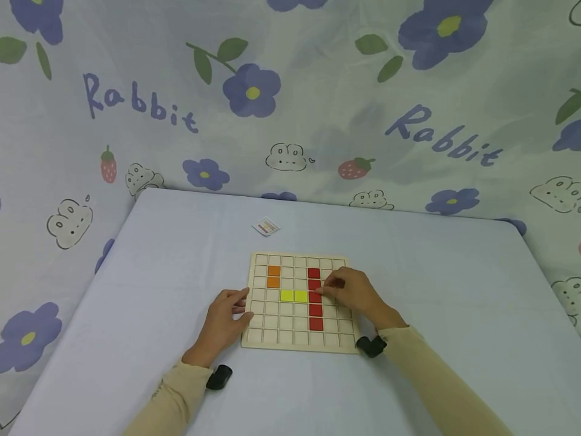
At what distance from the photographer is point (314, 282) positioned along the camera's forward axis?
598 mm

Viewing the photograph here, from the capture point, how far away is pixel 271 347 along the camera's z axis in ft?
1.67

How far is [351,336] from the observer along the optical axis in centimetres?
54.1

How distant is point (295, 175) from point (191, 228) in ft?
0.94

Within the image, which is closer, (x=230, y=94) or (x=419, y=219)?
(x=230, y=94)

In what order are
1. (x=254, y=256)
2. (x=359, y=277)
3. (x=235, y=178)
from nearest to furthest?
(x=359, y=277)
(x=254, y=256)
(x=235, y=178)

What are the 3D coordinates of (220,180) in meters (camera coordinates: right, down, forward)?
(-0.177, -0.106, 0.698)

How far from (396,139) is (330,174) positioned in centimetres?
16.3

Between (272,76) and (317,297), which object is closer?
(272,76)

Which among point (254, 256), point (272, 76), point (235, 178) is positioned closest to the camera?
point (272, 76)

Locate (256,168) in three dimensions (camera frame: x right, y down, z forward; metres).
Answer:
(-0.082, -0.131, 0.662)

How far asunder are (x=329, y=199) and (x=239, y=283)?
0.34 metres

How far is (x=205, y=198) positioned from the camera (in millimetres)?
735

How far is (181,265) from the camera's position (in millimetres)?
587

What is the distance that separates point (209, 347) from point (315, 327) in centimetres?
20.9

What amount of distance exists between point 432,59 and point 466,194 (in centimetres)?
39.8

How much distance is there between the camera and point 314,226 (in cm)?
70.2

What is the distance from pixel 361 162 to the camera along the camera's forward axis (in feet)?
2.06

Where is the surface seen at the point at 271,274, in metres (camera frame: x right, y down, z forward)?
(-0.042, 0.135, 0.601)

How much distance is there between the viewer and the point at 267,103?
52.2cm

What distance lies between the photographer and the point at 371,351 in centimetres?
50.1

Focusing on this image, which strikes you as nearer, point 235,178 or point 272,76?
point 272,76

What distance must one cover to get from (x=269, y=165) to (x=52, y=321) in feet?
1.75
